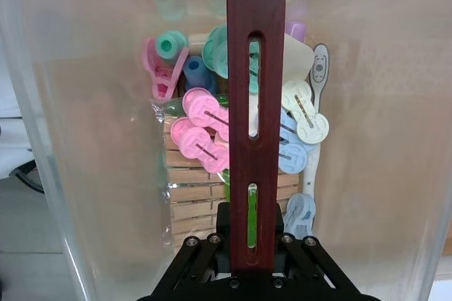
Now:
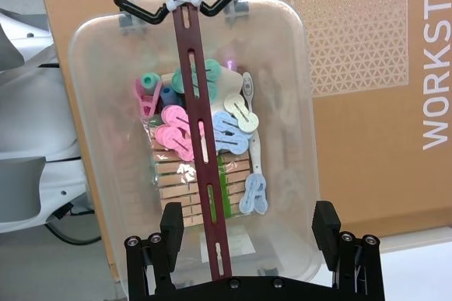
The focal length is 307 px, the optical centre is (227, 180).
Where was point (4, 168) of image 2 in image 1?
out of view
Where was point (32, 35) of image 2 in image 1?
out of view
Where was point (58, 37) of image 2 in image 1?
out of view
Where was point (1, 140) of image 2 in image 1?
out of view
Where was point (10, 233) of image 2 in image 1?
out of view
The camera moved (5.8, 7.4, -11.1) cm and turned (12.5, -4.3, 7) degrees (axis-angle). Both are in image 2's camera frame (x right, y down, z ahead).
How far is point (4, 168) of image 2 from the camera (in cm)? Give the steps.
In image 1: out of view, so can't triangulate
Depth by eye ≈ 36.7 cm
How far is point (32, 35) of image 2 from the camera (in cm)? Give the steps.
In image 1: out of view, so can't triangulate
Depth by eye ≈ 47.9 cm
